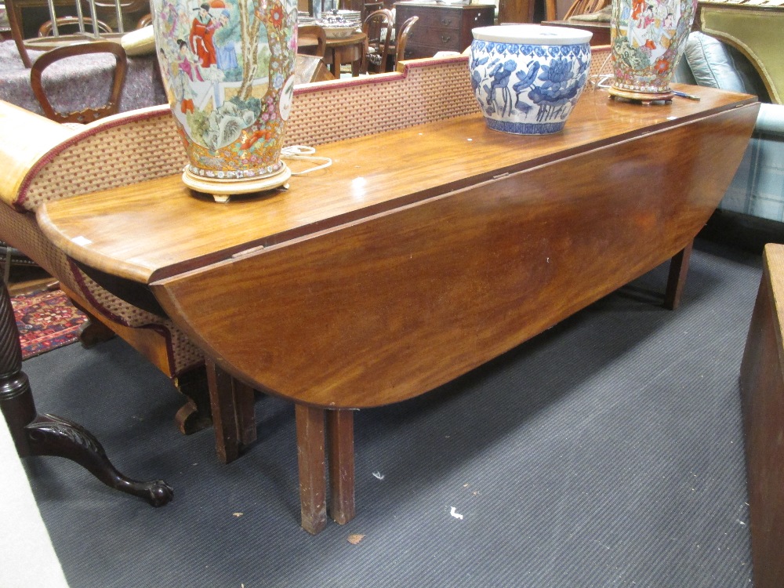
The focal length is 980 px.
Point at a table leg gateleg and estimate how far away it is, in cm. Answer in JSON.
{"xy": [311, 467], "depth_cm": 249.0}
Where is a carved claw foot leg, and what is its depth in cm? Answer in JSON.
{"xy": [88, 457], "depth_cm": 257.1}
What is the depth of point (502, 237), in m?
2.603
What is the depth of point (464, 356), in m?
2.645
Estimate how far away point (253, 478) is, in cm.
276.3
